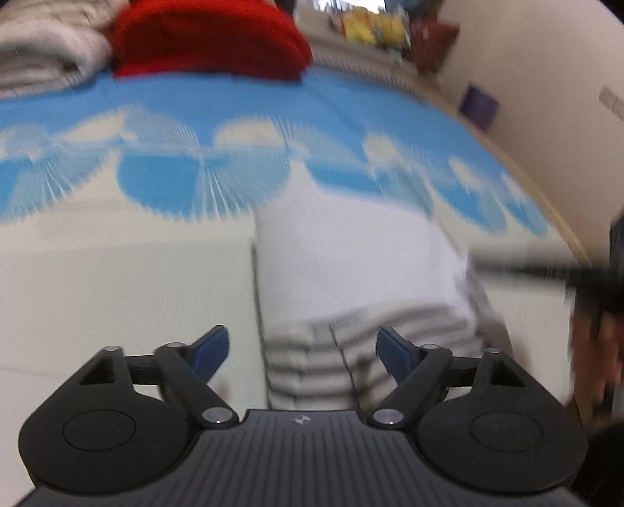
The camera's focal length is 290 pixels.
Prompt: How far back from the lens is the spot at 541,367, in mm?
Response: 321 millimeters

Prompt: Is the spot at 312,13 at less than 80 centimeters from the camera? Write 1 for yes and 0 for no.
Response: 0

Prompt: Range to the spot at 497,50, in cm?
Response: 105.0 centimeters

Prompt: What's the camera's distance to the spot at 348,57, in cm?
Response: 117.3 centimeters

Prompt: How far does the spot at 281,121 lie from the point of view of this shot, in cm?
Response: 56.9 centimeters

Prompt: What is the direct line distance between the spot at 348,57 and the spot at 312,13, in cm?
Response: 76.1 centimeters

